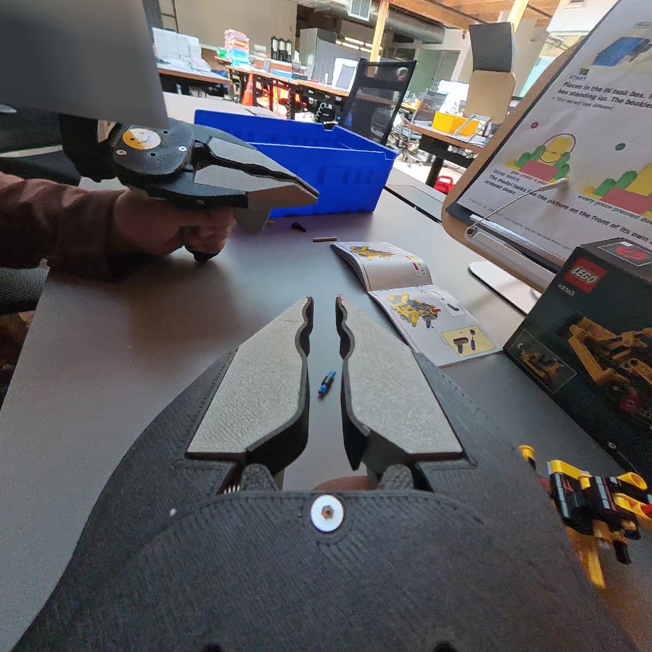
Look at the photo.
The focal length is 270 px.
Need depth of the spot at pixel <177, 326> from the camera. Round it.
0.24 meters
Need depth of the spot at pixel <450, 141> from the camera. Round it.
1.79 meters
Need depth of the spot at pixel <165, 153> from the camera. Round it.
0.21 meters
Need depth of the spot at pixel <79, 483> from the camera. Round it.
0.15 meters
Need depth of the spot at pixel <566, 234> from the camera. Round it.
0.28 meters
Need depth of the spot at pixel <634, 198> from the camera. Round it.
0.25 meters
